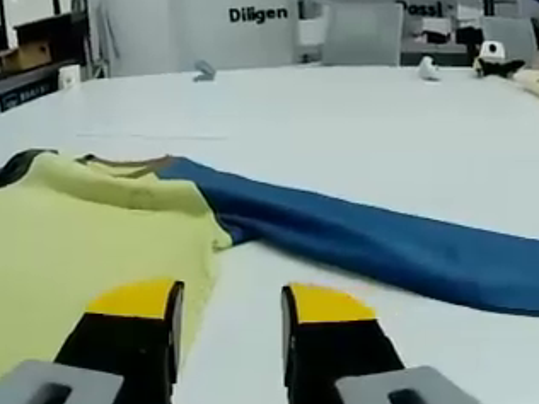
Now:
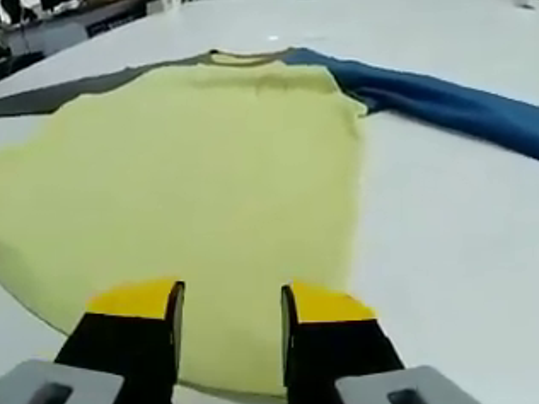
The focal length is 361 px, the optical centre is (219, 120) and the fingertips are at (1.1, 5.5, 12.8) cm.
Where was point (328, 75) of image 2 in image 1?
[197, 195]
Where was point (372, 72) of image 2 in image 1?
[247, 190]
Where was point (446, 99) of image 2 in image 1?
[322, 229]
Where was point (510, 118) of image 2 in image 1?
[398, 248]
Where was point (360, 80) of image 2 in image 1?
[228, 204]
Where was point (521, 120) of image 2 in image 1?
[411, 248]
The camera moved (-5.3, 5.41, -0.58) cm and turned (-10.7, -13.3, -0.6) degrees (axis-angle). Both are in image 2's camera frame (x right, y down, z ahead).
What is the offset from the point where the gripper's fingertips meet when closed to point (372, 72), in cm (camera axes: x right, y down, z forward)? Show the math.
Match in image 1: (247, 190)
Lens distortion: too large to triangulate
Depth by eye ≈ 33.2 cm
Right of the camera ≈ 15.1 cm
Down from the camera ≈ -4.8 cm
Offset = (right, down, depth) - fingertips = (15.1, -4.8, 33.2) - (1.1, 5.5, 12.8) = (14.0, -10.3, 20.4) cm
Would closing now pinch that exact spot? no
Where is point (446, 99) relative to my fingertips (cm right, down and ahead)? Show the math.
Match in image 1: (322, 229)
Lens distortion: too large to triangulate
Depth by eye ≈ 26.5 cm
Right of the camera ≈ 19.3 cm
Down from the camera ≈ -1.8 cm
Offset = (right, down, depth) - fingertips = (19.3, -1.8, 26.5) - (1.1, 5.5, 12.8) = (18.2, -7.3, 13.7) cm
Would closing now pinch that exact spot? no
